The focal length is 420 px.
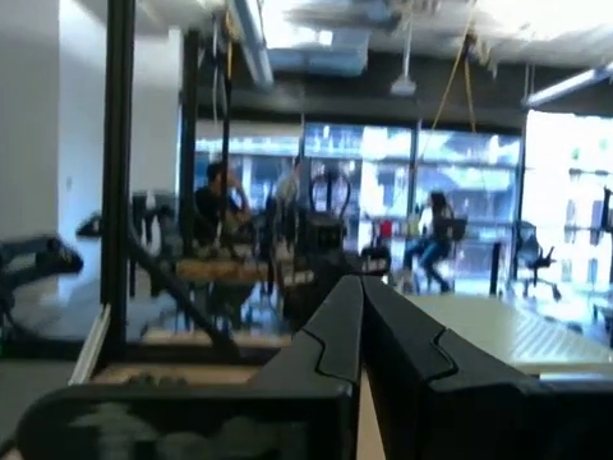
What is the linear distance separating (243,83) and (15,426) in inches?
172.86

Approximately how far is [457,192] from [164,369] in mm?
4366

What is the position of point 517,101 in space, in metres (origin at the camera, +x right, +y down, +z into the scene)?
(2.396, -1.455, 4.546)

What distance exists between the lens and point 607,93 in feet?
14.85

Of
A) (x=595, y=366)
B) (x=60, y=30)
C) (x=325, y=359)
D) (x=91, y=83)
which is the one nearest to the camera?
(x=325, y=359)

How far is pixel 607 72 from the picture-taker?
423.3 cm

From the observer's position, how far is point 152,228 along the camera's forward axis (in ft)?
6.89

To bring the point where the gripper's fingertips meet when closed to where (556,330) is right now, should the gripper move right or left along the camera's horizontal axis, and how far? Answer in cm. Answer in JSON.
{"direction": "right", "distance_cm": 33.0}

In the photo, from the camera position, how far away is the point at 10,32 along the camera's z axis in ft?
11.66

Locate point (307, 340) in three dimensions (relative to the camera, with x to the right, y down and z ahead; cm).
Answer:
(0.0, 1.9, 7.1)

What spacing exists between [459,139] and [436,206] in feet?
3.37

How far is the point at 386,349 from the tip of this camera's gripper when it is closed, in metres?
0.03

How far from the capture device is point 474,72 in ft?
14.91

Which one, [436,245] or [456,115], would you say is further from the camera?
[456,115]

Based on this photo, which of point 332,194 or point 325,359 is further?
point 332,194

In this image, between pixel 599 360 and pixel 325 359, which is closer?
pixel 325 359

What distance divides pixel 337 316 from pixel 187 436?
0.05 meters

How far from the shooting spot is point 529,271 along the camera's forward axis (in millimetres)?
4562

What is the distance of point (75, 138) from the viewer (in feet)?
13.23

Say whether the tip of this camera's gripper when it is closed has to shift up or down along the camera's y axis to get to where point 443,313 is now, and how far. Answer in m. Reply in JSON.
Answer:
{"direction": "down", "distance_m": 0.109}

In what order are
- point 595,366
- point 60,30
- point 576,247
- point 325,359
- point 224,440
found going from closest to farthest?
1. point 224,440
2. point 325,359
3. point 595,366
4. point 60,30
5. point 576,247

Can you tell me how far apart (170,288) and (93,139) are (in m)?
4.08

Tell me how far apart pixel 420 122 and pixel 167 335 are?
13.880 ft

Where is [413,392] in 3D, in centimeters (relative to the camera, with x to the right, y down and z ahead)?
(1.6, 2.5, 6.3)

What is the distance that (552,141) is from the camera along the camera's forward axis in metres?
4.59

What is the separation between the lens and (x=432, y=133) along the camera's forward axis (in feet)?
15.03

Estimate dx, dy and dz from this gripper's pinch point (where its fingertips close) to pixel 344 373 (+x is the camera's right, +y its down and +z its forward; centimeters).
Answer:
(-1.1, 0.3, -4.9)
